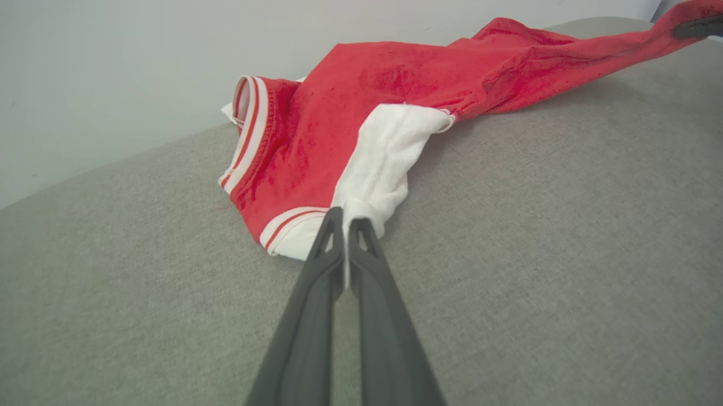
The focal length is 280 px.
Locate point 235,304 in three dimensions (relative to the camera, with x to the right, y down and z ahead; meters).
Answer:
(-0.076, 0.067, 0.167)

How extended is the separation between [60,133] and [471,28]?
2.506 ft

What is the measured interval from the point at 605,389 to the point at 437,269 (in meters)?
0.097

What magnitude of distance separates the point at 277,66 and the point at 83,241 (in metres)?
0.373

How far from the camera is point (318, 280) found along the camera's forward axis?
0.234 feet

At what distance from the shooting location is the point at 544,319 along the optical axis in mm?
146

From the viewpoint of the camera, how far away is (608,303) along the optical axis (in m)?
0.148

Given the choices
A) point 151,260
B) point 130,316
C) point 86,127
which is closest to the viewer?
point 130,316

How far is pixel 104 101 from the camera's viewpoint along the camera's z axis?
409mm

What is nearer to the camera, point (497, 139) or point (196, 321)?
point (196, 321)

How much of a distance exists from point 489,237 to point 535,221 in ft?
0.115

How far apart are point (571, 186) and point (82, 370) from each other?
1.112 feet

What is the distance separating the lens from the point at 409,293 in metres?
0.162

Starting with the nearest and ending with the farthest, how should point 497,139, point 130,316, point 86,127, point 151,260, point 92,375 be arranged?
point 92,375 → point 130,316 → point 151,260 → point 497,139 → point 86,127

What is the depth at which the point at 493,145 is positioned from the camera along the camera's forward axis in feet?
0.778

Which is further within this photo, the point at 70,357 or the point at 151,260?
the point at 151,260

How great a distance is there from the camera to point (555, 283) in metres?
0.158

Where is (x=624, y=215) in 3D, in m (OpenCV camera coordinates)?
(0.180, 0.015, 0.181)

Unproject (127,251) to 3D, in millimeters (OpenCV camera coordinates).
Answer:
(-177, 44, 205)

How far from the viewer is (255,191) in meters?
0.228

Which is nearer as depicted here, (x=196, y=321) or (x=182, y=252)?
(x=196, y=321)

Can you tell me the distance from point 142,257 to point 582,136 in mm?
369

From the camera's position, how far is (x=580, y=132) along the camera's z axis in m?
0.238
